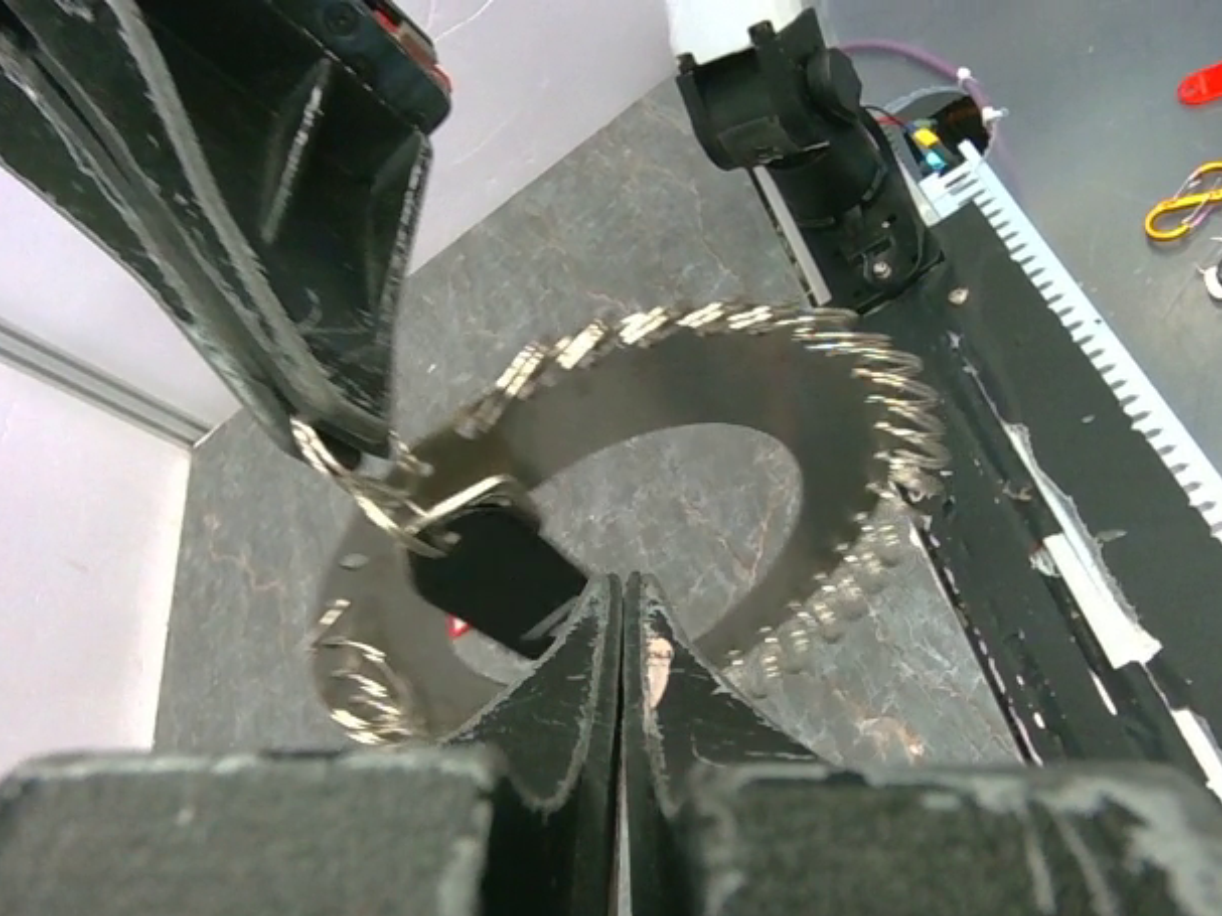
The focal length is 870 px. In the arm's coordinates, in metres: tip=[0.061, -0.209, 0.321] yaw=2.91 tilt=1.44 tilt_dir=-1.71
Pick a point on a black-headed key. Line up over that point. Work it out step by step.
Black-headed key: pixel (492, 574)
Spot straight below the gripper: (1049, 823)
Gap right in the image ≈ -0.020 m
Gap up in the image ≈ 0.005 m
Image right, in the arm's axes = (cos(yaw), sin(yaw)) = (cos(2.91), sin(2.91)) = (-0.973, 0.230)
Image up, in the arm's axes = (-sin(yaw), cos(yaw)) = (-0.230, -0.973)
Move = gap right * image right + gap up * image up = -0.020 * (-0.973, 0.230) + 0.005 * (-0.230, -0.973) = (0.018, -0.009) m
Target = tip + move = (0.061, -0.209) + (0.018, -0.009) = (0.079, -0.218) m
Length of the move = sqrt(0.018^2 + (-0.009)^2) = 0.02012 m
Lined up to begin with (within 0.02 m)? 0.02012 >= 0.02, so no
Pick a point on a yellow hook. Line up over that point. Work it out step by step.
Yellow hook: pixel (1192, 198)
Spot straight below the gripper: (1049, 823)
Gap right in the image ≈ 0.139 m
Gap up in the image ≈ 0.290 m
Image right, in the arm's axes = (cos(yaw), sin(yaw)) = (cos(2.91), sin(2.91)) = (-0.973, 0.230)
Image up, in the arm's axes = (-sin(yaw), cos(yaw)) = (-0.230, -0.973)
Move = gap right * image right + gap up * image up = 0.139 * (-0.973, 0.230) + 0.290 * (-0.230, -0.973) = (-0.202, -0.250) m
Target = tip + move = (0.061, -0.209) + (-0.202, -0.250) = (-0.141, -0.459) m
Length of the move = sqrt((-0.202)^2 + (-0.250)^2) = 0.321 m
Lined up to begin with (within 0.02 m)? 0.321 >= 0.02, so no
